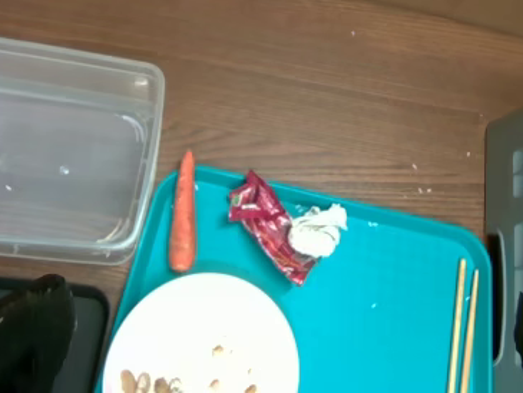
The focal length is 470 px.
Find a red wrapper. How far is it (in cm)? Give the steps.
Location: (258, 211)
Edges: (237, 189), (312, 266)
Span in the image = √((312 − 237)² + (266 − 189)²) = 107 px
True span ≈ 11.8 cm
Distance = focal length × true span / span in the image = 470 × 11.8 / 107 = 51.8 cm
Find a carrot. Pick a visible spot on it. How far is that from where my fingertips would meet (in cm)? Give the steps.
Where the fingertips would meet: at (292, 301), depth ≈ 9.5 cm
Carrot: at (182, 247), depth ≈ 47.9 cm
Ahead = object depth − fingertip depth = 47.9 − 9.5 = 38.4 cm
Right of the fingertips ≈ -11.7 cm
Down from the fingertips ≈ 8.0 cm
Straight-line distance = √(ahead² + right² + down²) = √(38.4² + (-11.7)² + 8.0²) = 40.9 cm
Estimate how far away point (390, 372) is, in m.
0.509
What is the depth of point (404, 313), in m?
0.537
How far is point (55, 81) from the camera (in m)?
0.505
